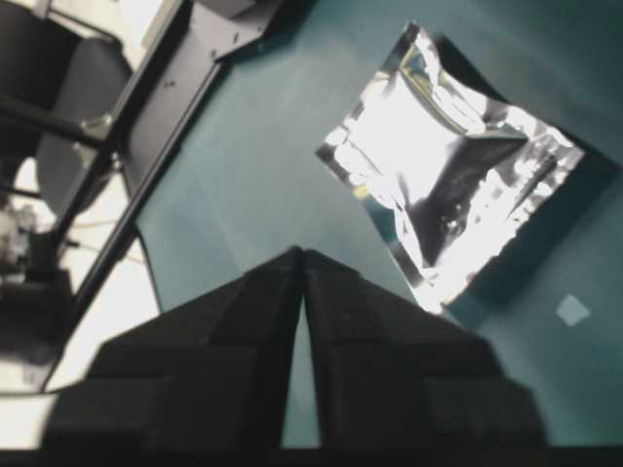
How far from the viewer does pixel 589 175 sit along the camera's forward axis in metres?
0.32

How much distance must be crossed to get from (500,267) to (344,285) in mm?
249

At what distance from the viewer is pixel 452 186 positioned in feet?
1.22

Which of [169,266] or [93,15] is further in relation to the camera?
[93,15]

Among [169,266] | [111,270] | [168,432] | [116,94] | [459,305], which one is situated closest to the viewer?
[168,432]

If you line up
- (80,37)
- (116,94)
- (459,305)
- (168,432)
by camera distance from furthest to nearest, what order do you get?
(80,37), (116,94), (459,305), (168,432)

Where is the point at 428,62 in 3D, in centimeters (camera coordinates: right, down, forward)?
(7.9, -11.7, 41.1)

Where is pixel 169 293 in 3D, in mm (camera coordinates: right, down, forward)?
(-138, 51, 632)

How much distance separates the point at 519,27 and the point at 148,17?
0.75 m

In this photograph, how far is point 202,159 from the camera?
64.0 cm

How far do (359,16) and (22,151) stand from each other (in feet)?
6.29

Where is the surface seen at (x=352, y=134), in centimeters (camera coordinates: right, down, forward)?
(3.2, -7.6, 44.5)

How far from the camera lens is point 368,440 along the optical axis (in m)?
0.08

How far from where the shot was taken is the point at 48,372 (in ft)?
2.69

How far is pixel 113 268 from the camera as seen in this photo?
754 mm

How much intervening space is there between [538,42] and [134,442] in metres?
0.35

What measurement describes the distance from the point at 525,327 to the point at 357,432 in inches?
10.73

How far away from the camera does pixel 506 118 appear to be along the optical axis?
14.11 inches

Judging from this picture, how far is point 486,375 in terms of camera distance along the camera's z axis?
8.0cm

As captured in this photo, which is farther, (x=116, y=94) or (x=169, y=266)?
(x=116, y=94)

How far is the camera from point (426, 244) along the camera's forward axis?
377 mm

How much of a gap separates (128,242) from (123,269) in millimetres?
32
